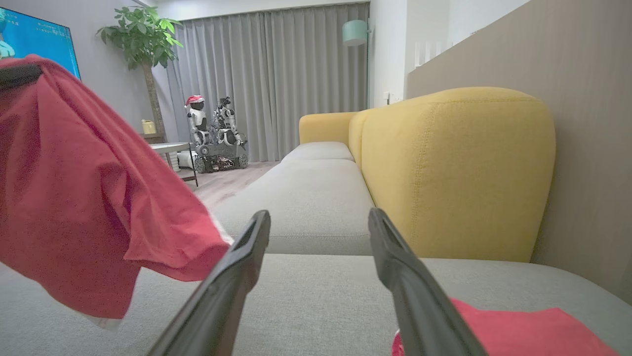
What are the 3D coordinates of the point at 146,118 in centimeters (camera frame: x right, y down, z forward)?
(-223.7, -105.2, 315.7)

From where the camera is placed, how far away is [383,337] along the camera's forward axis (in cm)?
27.8

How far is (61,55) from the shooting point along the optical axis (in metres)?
2.06

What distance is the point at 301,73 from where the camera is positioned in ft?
11.50

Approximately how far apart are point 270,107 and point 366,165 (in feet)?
9.44

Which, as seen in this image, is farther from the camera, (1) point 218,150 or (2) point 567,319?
(1) point 218,150

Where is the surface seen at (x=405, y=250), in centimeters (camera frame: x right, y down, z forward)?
(3.0, 1.8, 8.3)

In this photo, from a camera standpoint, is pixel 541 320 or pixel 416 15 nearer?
pixel 541 320

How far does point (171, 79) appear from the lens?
3634mm

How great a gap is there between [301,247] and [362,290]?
0.985 feet

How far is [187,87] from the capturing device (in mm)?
3665

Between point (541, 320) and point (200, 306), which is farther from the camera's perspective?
point (541, 320)

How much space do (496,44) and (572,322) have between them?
2.612 feet

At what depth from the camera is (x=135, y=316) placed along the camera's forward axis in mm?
324

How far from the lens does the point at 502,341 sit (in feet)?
0.74

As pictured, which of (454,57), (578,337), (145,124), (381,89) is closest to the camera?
(578,337)

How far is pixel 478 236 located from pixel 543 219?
0.16 meters

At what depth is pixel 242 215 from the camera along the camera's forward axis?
72.8 cm

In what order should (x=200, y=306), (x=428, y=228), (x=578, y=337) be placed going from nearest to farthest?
(x=200, y=306) < (x=578, y=337) < (x=428, y=228)

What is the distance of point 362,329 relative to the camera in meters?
0.29

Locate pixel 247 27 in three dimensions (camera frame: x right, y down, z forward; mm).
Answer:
(-974, -2402, 3373)

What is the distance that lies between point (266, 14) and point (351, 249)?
3863 millimetres

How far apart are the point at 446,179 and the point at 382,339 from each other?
365mm
